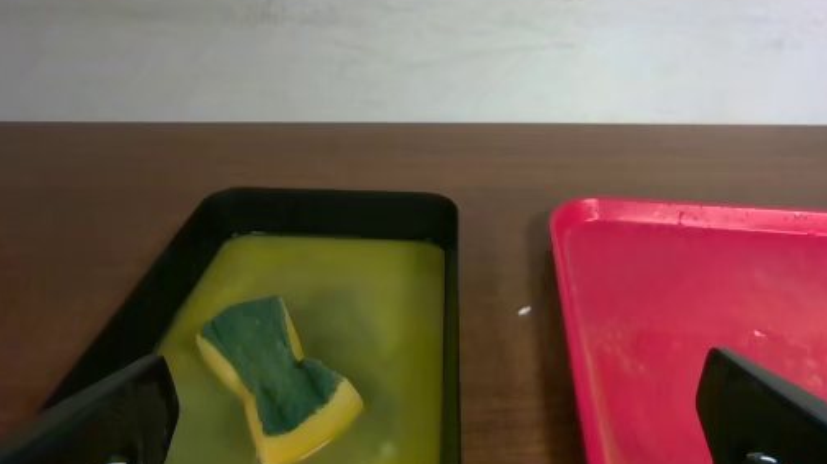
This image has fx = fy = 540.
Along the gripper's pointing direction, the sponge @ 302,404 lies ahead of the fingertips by 112 mm.
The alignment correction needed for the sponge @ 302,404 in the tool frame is 65 mm to the left and 130 mm down.
